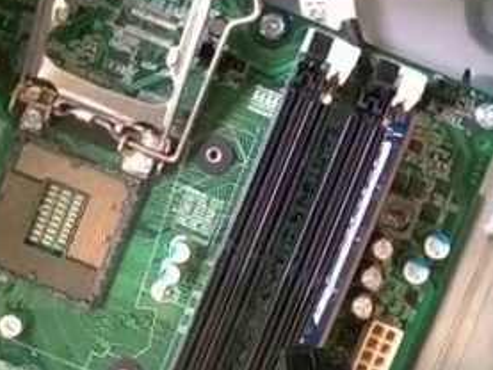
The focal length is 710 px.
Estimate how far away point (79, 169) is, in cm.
21.3
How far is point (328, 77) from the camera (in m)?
0.20
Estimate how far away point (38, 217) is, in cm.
21.5
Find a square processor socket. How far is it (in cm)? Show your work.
Pixel: (54, 228)
Edge pixels: (32, 278), (82, 160)
Apparent size = sqrt((82 - 32)^2 + (278 - 160)^2) = 128 px
Physical size: about 3.9 cm
Distance from the camera = focal length * physical size / apparent size = 710 * 3.9 / 128 = 21.6 cm
